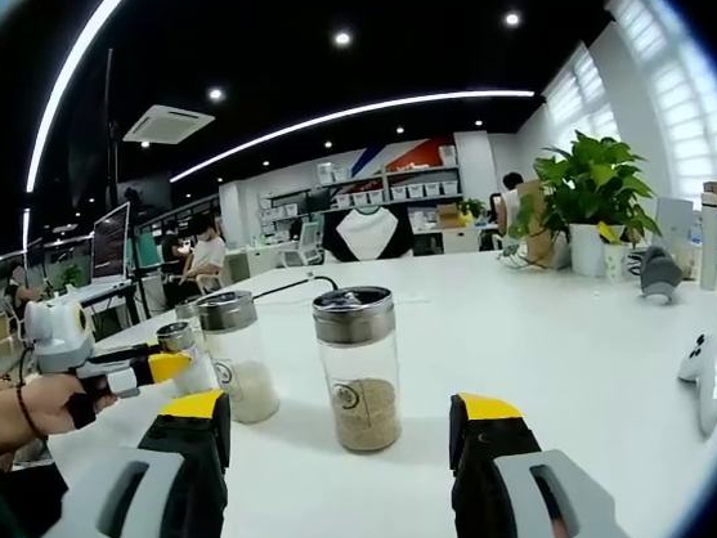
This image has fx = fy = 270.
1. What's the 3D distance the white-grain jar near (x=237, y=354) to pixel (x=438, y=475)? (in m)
about 0.185 metres
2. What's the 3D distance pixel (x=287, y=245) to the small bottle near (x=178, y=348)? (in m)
about 3.733 metres
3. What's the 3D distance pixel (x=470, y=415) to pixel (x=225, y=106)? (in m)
about 3.949 metres
